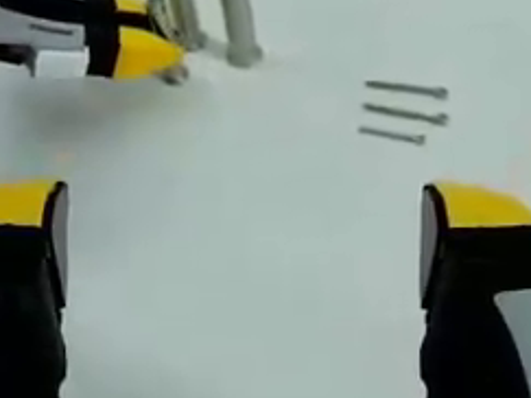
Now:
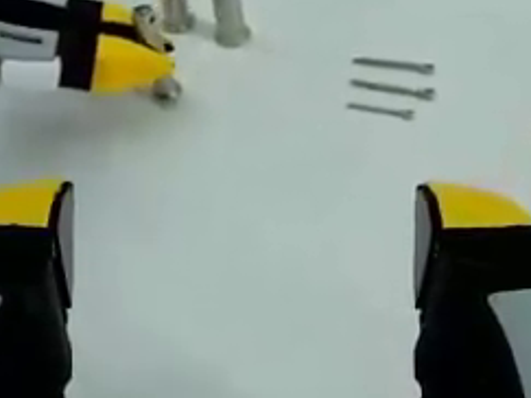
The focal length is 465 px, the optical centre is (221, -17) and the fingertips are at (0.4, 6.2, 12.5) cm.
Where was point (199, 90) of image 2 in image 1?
[210, 107]
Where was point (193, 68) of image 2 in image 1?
[204, 85]
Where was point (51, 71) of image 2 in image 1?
[81, 60]
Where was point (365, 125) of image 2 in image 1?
[377, 148]
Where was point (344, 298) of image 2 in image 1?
[350, 314]
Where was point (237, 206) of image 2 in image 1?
[244, 224]
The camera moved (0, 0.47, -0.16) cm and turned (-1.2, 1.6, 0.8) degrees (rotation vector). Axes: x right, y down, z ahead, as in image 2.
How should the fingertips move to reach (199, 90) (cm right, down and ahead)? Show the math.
Same point in image 1: (210, 107)
Lens distortion: small
With the camera's turn undone = (210, 107) rotated by (1.2, -1.6, -0.8) degrees = (199, 97)
Shift in y = 97 − 90 = 7 px, too small to triangulate
Depth by eye ≈ 28.9 cm
Right of the camera ≈ -1.3 cm
Down from the camera ≈ 6.8 cm
Offset = (right, down, depth) − fingertips = (-1.3, 6.8, 28.9) − (0.4, 6.2, 12.5) = (-1.7, 0.6, 16.4) cm
If I closed now, would that point be between the fingertips? no
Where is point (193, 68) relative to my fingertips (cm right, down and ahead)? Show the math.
Same point in image 1: (204, 85)
Lens distortion: small
With the camera's turn undone = (204, 85) rotated by (1.2, -1.6, -0.8) degrees = (192, 75)
Shift in y = 75 − 68 = 7 px, too small to triangulate
Depth by eye ≈ 31.1 cm
Right of the camera = (x − centre x) × depth ÷ focal length = (193 − 221) × 31.1 ÷ 465 = -1.9 cm
Down from the camera = (y − centre y) × depth ÷ focal length = (68 − (-17)) × 31.1 ÷ 465 = 5.7 cm
Offset = (right, down, depth) − fingertips = (-1.9, 5.7, 31.1) − (0.4, 6.2, 12.5) = (-2.3, -0.5, 18.6) cm
If I closed now, would that point be between the fingertips? no
